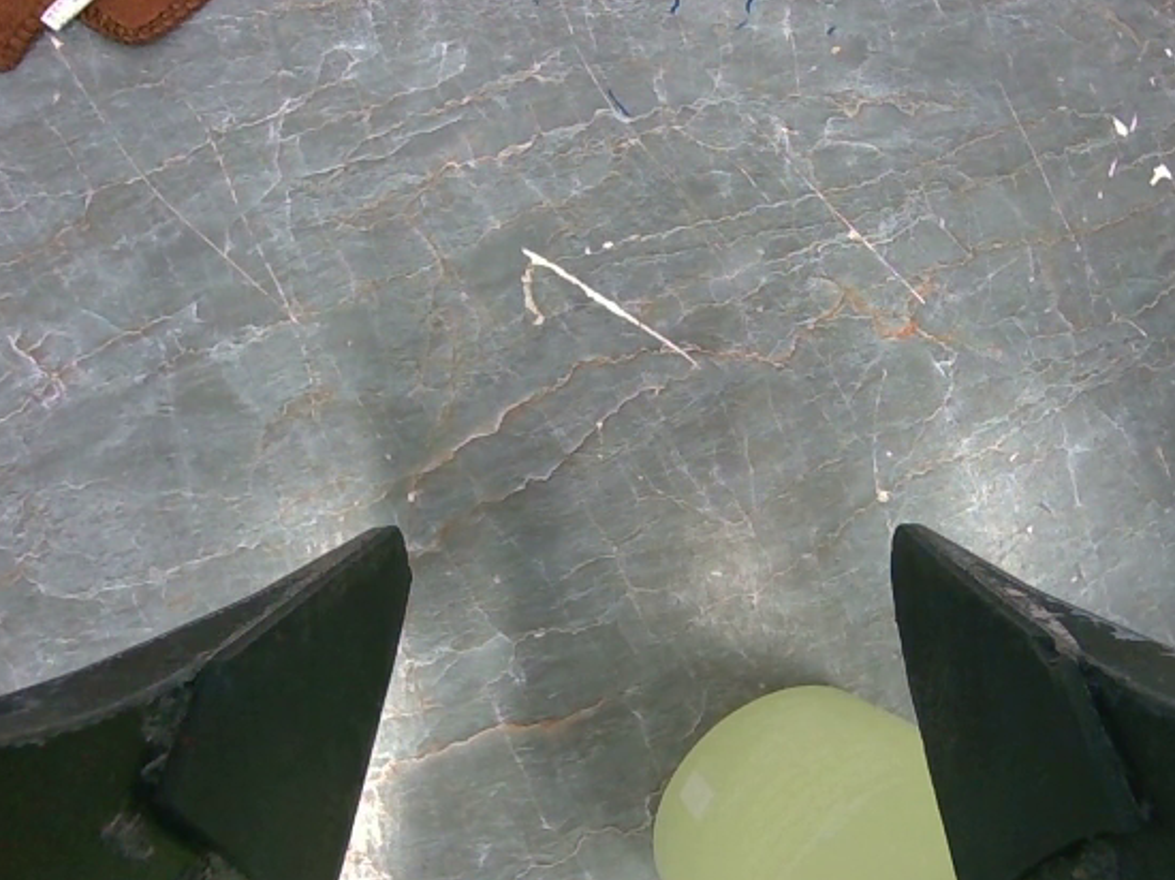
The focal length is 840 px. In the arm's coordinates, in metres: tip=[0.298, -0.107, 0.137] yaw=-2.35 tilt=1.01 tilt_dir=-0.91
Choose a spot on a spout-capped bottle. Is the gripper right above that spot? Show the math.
Spout-capped bottle: at (815, 831)
Spot straight below the gripper: (571, 540)
Gap right in the image ≈ 0.046 m
Gap up in the image ≈ -0.066 m
Image right, in the arm's axes = (cos(yaw), sin(yaw)) = (cos(-2.35), sin(-2.35)) = (-0.703, -0.711)
Image up, in the arm's axes = (-sin(yaw), cos(yaw)) = (0.711, -0.703)
Move = gap right × image right + gap up × image up = 0.046 × (-0.703, -0.711) + (-0.066) × (0.711, -0.703) = (-0.079, 0.014) m
Target = tip + move = (0.298, -0.107) + (-0.079, 0.014) = (0.219, -0.093) m
Distance to move = √((-0.079)² + 0.014²) = 0.080 m
Lined up (within 0.02 m)? 0.080 ≥ 0.02, so no
